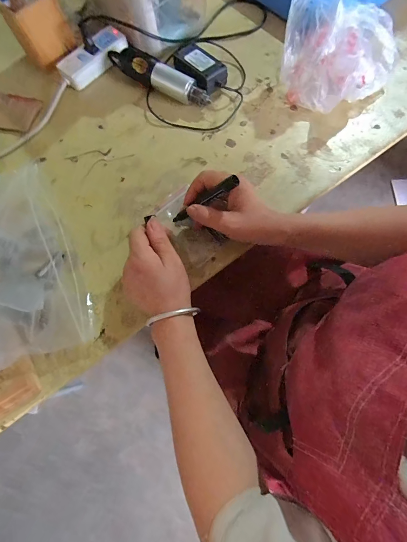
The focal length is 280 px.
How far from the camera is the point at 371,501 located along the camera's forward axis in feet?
0.580

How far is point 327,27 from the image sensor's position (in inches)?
16.18

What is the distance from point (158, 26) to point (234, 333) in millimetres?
584

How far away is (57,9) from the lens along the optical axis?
0.474 metres

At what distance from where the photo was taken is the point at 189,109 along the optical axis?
1.579ft

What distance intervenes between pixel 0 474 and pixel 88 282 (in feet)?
3.165

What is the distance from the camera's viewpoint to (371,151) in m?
0.446

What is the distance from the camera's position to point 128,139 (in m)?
0.470

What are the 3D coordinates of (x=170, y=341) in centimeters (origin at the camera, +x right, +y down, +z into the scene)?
(-3.7, 7.9, 31.4)

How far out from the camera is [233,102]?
48.6 cm

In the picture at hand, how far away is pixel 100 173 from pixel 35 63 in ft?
0.893

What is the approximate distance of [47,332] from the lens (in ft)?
1.200

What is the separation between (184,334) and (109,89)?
463 millimetres

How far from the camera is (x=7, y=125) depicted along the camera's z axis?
1.590 ft

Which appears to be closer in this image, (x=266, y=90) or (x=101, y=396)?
(x=266, y=90)

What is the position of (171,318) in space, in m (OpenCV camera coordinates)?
(-0.037, 0.055, 0.325)

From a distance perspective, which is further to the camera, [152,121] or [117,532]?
[117,532]

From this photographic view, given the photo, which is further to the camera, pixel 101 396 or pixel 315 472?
pixel 101 396

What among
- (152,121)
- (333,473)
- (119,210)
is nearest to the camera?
(333,473)

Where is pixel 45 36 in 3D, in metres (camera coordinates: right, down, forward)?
(-0.275, -0.407, 0.486)

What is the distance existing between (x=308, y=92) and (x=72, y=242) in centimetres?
44.4

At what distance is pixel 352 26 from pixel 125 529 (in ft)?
4.577

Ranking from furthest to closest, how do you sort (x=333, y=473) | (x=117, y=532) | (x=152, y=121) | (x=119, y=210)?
(x=117, y=532), (x=152, y=121), (x=119, y=210), (x=333, y=473)
